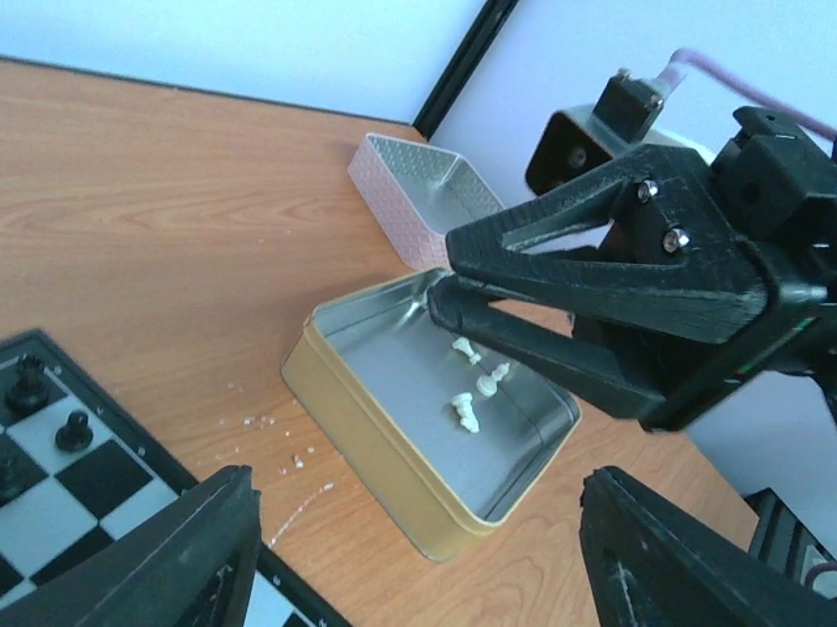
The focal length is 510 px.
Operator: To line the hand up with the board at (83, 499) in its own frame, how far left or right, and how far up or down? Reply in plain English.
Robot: It's 15.6 cm to the left and 10.5 cm down.
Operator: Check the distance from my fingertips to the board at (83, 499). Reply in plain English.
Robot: I estimate 21.5 cm.
